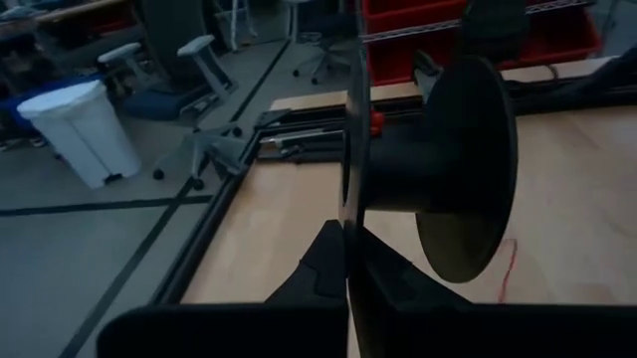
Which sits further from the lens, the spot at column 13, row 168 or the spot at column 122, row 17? The spot at column 122, row 17 is the more distant one.
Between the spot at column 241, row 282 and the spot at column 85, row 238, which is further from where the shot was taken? Looks like the spot at column 85, row 238.
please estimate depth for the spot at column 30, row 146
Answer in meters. That's 2.99m.
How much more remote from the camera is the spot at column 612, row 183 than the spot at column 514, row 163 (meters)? Approximately 0.26m.
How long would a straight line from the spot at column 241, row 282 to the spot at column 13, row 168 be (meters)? 3.42m or so.
